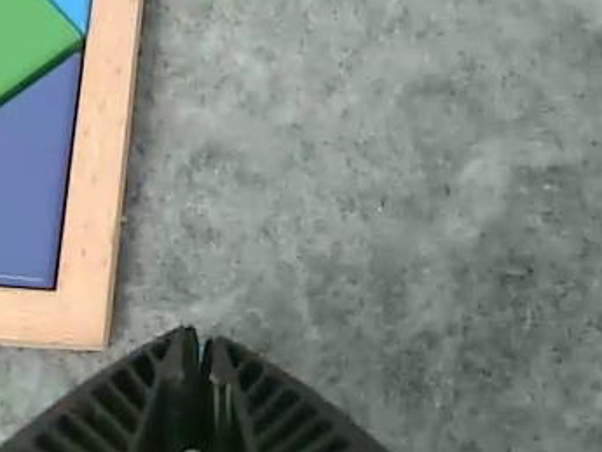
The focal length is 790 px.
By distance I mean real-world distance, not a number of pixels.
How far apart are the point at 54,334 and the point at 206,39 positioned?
0.225ft

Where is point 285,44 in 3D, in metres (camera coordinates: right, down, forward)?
(-0.003, -0.038, 0.167)

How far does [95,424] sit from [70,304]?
40mm

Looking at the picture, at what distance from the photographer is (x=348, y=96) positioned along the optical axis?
16.5 cm

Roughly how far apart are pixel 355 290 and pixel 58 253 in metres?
0.06

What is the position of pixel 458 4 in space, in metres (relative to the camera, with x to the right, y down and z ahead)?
(0.033, -0.047, 0.173)

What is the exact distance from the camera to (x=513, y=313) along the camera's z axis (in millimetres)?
159

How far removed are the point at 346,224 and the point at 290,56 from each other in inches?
1.48

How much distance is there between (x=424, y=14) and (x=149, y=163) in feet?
0.22

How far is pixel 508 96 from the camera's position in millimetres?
169

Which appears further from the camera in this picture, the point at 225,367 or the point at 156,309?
the point at 156,309

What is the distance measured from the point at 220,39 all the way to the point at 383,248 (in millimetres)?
55

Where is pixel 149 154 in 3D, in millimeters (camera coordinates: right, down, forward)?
(-31, -14, 158)

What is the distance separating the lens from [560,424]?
0.15 metres

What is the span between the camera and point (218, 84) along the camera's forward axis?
0.535 feet

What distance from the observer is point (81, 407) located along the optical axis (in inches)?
4.11

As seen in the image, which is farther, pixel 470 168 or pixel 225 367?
pixel 470 168

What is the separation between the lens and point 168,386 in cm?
11.2

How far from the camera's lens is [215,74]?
6.43 inches

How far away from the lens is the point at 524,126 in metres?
0.17
